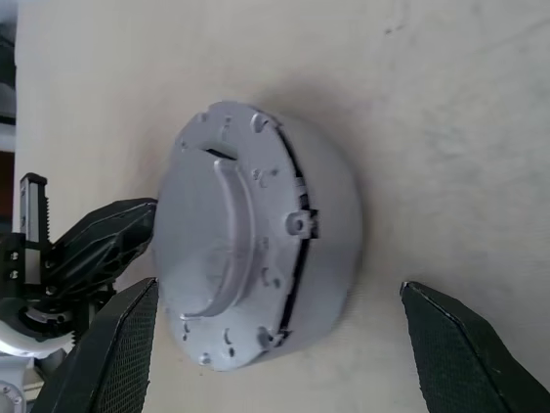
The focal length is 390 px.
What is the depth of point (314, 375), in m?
0.138
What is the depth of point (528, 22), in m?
0.090
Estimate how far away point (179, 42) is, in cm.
21.2
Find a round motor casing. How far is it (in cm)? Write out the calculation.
Location: (258, 242)
Opposite edges: (221, 370), (286, 118)
Size in the image = sqrt((286 - 221)**2 + (370 - 118)**2) = 260 px
Actual size ~ 7.8 cm
Distance = focal length * actual size / size in the image = 390 * 7.8 / 260 = 11.7 cm
